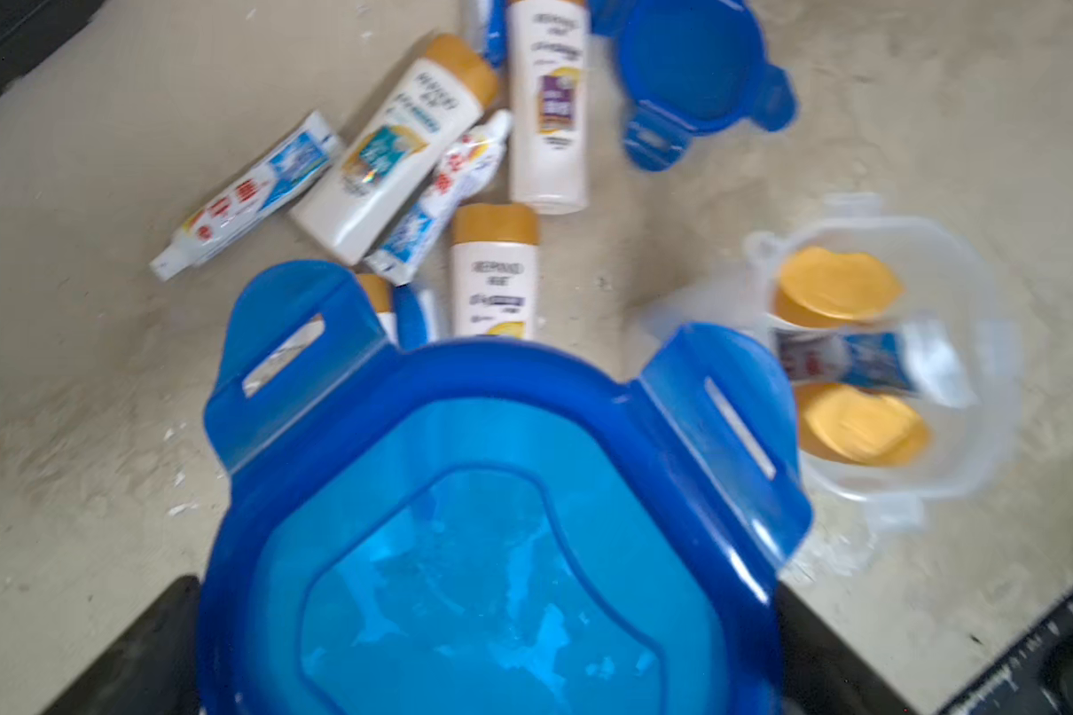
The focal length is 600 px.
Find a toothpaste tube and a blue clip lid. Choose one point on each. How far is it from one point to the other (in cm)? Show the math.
Toothpaste tube: at (297, 160), depth ≈ 29.9 cm
Blue clip lid: at (510, 537), depth ≈ 8.2 cm
Difference in the image plane ≈ 12.9 cm
Depth difference = 29.9 - 8.2 = 21.7 cm
Total distance = √(difference in the image plane² + depth difference²) = √(12.9² + 21.7²) = 25.2 cm
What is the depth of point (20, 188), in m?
0.294
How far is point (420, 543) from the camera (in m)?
0.082
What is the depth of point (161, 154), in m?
0.303
